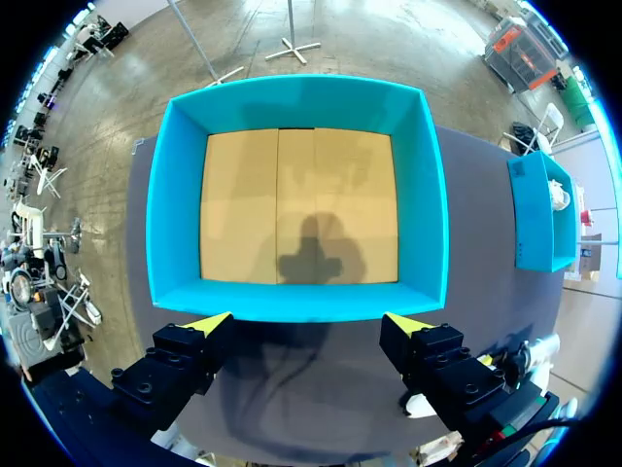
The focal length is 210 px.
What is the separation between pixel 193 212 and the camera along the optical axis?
315mm

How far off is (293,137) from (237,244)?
21.4 centimetres

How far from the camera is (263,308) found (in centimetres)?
22.0

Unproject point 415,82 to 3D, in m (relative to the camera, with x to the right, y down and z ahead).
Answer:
(0.845, -1.242, 1.118)

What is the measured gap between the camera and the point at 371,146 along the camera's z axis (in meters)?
0.338

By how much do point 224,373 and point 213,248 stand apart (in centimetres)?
26.9

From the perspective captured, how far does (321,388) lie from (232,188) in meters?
0.429

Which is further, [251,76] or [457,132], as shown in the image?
[251,76]

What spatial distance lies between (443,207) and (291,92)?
0.253m

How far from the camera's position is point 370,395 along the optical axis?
344 millimetres

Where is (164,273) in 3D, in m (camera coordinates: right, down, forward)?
(-0.199, 0.049, 0.229)

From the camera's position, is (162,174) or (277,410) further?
(277,410)

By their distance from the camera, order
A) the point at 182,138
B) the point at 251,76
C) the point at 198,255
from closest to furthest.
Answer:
the point at 182,138, the point at 198,255, the point at 251,76

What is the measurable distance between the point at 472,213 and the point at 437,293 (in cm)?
27.2

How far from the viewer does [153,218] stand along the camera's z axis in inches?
8.19

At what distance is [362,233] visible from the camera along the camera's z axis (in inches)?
13.32

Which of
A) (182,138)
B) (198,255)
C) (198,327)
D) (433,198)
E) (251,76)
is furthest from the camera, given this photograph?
(251,76)

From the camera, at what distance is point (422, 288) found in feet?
0.828

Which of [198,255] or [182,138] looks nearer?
[182,138]

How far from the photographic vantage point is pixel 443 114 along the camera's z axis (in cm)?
111.5

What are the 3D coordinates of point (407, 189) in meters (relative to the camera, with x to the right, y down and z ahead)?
(0.157, -0.078, 0.295)

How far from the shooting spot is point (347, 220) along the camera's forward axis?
338 mm

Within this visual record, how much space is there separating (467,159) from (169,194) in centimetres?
59.2
